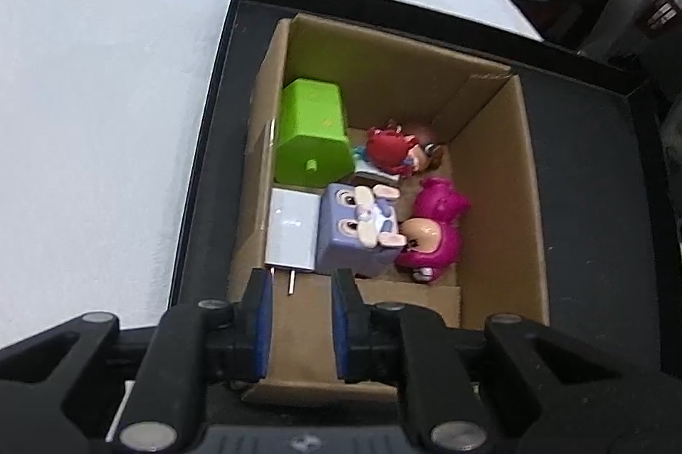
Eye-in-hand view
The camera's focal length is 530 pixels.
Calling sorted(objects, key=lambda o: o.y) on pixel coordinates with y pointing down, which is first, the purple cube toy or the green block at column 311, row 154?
the green block
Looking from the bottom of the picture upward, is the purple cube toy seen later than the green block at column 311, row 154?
no
